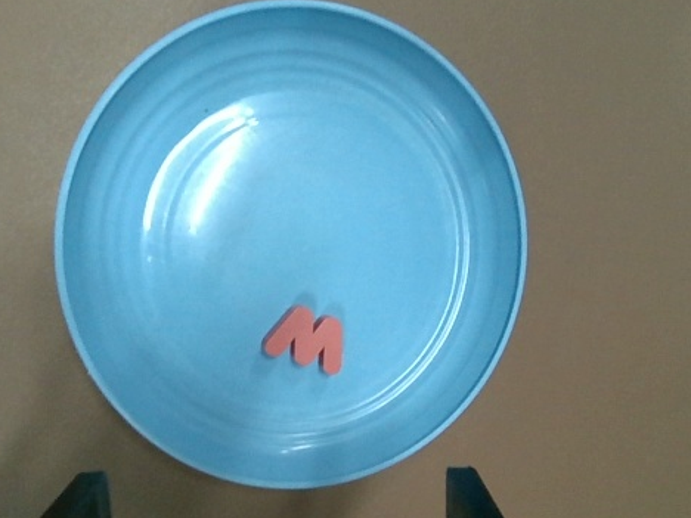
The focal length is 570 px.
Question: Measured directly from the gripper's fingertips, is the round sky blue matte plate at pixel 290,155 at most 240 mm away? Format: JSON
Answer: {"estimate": true}

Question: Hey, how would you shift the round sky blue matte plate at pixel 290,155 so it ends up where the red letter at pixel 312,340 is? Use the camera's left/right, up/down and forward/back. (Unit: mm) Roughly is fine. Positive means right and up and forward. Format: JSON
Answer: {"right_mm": 10, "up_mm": -81, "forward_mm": -3}

